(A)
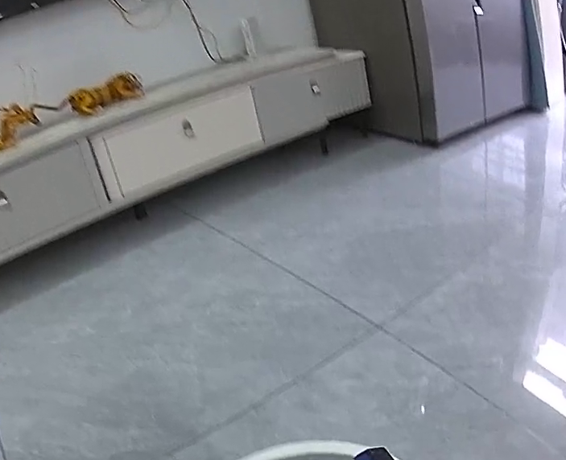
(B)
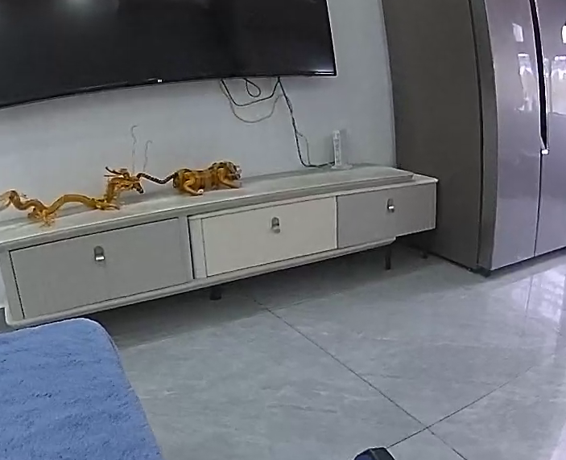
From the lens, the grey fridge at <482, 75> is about 1.87 metres away.
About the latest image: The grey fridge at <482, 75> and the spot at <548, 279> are 0.93 metres apart.
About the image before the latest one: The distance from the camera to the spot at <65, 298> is 1.29 metres.
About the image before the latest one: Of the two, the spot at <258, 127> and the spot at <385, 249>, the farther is the spot at <258, 127>.
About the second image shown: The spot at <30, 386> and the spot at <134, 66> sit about 1.43 metres from each other.
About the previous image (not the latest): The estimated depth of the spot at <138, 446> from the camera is 0.81 metres.
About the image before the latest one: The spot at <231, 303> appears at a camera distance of 1.19 metres.
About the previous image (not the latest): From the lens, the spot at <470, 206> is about 1.50 metres away.
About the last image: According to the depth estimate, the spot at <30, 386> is 0.45 metres from the camera.
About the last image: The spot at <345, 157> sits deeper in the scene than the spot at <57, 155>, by 0.68 metres.
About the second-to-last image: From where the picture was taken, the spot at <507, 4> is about 2.04 metres away.
